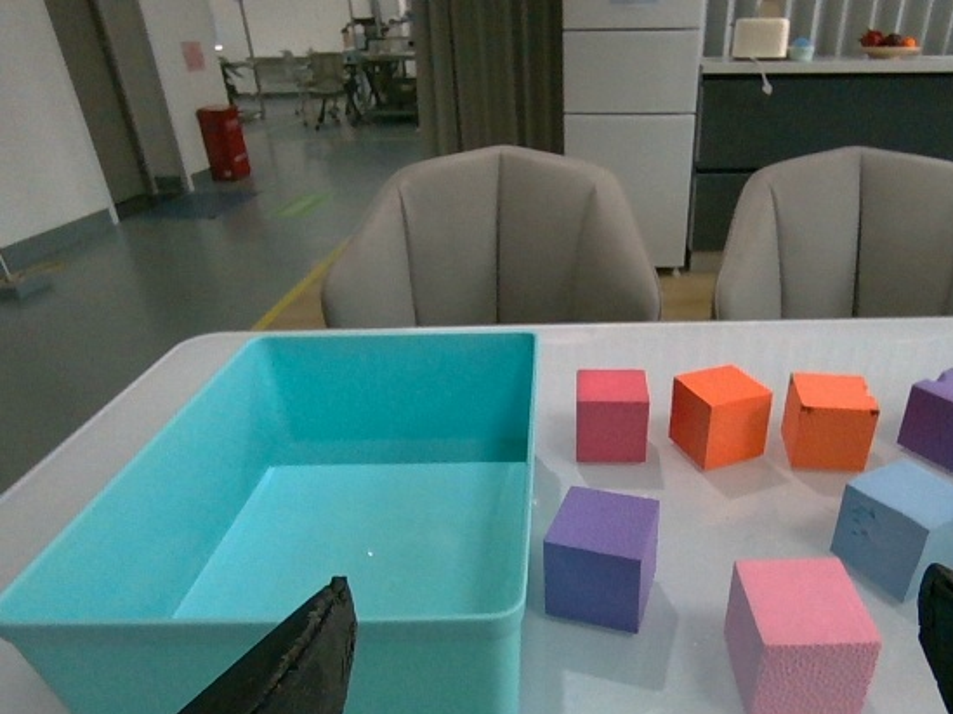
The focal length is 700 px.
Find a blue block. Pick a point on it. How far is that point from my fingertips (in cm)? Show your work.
Where the fingertips would meet: at (615, 573), depth ≈ 10.2 cm
Blue block: at (903, 527), depth ≈ 41.9 cm
Forward = object depth − fingertip depth = 41.9 − 10.2 = 31.7 cm
Right of the fingertips ≈ 20.3 cm
Down from the fingertips ≈ 3.9 cm
Distance = √(forward² + right² + down²) = √(31.7² + 20.3² + 3.9²) = 37.8 cm
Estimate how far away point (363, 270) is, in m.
0.990
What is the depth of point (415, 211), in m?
1.029
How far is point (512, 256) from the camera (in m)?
1.064
